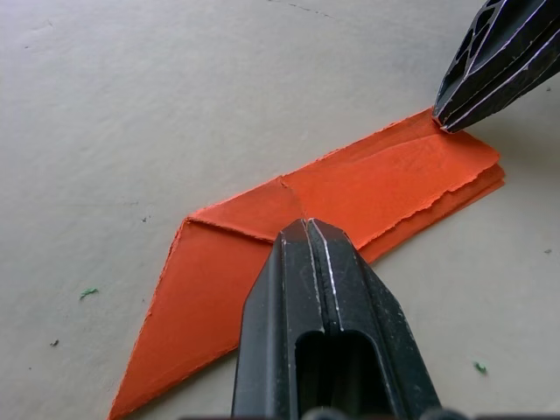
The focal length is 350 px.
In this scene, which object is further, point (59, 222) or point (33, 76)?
point (33, 76)

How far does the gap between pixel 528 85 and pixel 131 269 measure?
0.474 ft

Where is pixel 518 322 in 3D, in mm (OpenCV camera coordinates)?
(74, 36, 106)

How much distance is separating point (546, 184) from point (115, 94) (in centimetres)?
17.0

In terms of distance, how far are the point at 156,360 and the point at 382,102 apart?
0.411 ft

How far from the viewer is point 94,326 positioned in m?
0.09

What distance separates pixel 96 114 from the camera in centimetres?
12.7

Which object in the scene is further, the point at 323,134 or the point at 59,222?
the point at 323,134

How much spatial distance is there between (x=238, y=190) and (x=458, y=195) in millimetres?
80

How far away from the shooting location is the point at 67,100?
12.9 centimetres

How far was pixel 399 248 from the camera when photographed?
0.11 meters

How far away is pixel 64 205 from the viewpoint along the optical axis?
10.9 centimetres

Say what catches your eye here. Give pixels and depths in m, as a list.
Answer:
- paper [350,187]: 0.121 m

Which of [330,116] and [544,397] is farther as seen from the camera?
[330,116]

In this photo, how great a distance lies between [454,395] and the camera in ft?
0.31

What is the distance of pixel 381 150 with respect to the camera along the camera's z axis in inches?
5.18

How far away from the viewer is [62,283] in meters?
0.10

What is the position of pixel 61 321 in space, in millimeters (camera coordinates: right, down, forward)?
(-59, 31, 92)
